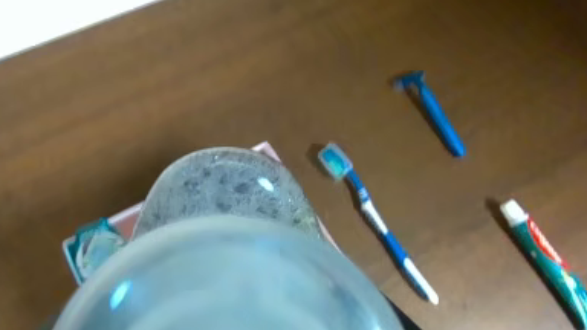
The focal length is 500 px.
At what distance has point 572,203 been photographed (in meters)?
0.617

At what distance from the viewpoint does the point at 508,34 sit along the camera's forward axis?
0.706m

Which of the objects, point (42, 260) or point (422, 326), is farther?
point (422, 326)

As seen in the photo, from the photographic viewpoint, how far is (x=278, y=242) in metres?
0.080

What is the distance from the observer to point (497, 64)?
0.678m

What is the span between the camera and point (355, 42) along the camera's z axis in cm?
63.7

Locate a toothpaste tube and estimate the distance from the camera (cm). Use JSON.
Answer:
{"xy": [551, 266], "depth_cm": 55.7}

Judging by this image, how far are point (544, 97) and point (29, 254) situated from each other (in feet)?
2.088

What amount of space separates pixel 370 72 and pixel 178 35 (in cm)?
24.1

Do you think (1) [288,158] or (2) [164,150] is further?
(1) [288,158]

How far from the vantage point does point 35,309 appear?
0.429m

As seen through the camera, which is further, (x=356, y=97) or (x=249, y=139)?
(x=356, y=97)

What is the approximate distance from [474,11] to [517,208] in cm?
29.4

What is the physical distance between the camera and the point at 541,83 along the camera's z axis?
26.91 inches

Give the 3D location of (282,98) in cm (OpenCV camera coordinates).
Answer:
(-1.4, -7.8, 57.8)

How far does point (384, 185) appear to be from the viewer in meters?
0.566

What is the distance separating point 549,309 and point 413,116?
0.244 meters

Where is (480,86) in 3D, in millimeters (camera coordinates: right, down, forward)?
(235, -101, 656)

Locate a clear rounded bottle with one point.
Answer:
(231,307)
